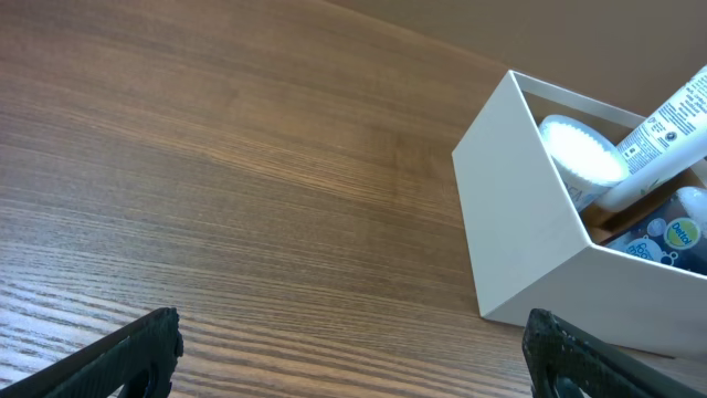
Right now, the box seen at (x=530, y=239) is 0.179m from the gripper tips.
